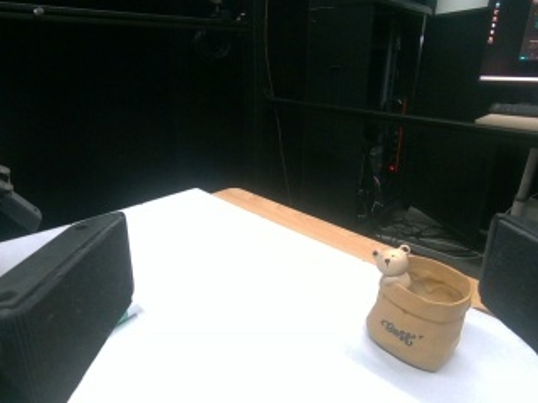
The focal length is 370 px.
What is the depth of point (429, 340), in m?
0.308
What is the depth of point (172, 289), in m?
0.435
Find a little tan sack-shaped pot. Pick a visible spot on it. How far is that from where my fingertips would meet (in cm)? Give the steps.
Where the fingertips would meet: at (294, 222), depth ~ 11.2 cm
Little tan sack-shaped pot: at (416, 316), depth ~ 30.6 cm
Forward = object depth - fingertip depth = 30.6 - 11.2 = 19.4 cm
Right of the fingertips ~ 11.8 cm
Down from the fingertips ~ 9.1 cm
Straight-line distance = sqrt(forward**2 + right**2 + down**2) = sqrt(19.4**2 + 11.8**2 + 9.1**2) = 24.5 cm
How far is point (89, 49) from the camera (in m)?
1.107
